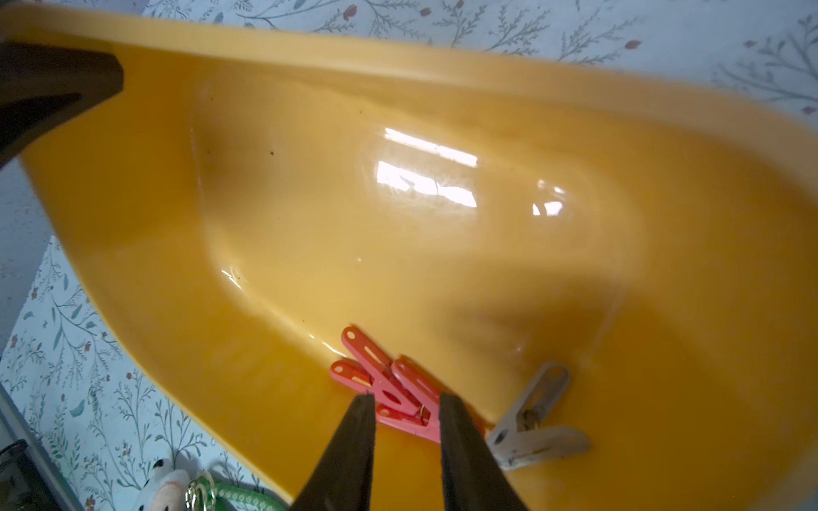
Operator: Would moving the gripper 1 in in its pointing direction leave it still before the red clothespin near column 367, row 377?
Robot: yes
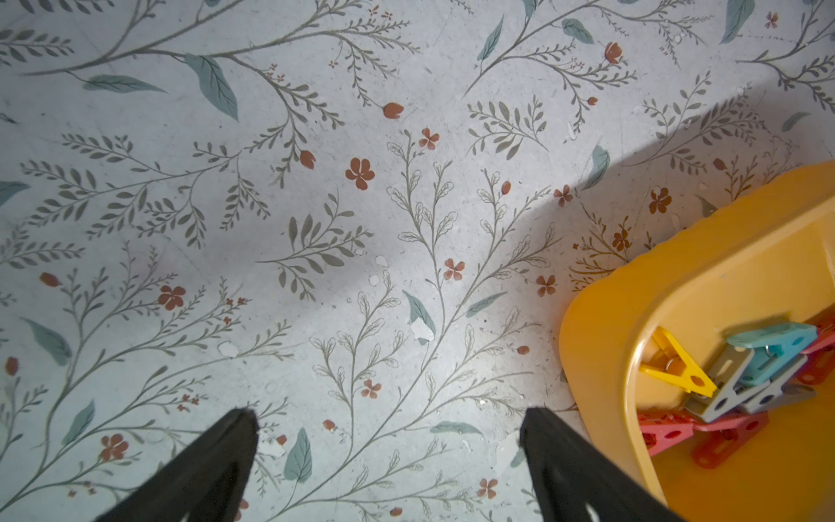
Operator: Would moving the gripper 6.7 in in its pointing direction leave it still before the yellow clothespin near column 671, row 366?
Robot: no
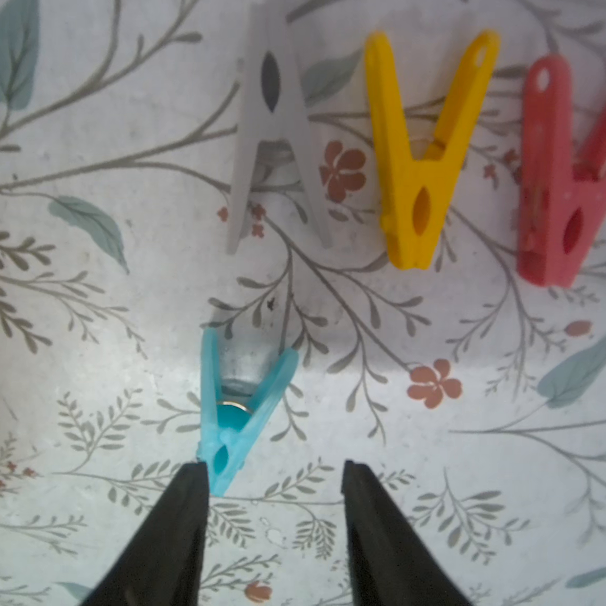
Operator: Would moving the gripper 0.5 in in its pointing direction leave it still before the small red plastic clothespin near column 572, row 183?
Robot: yes
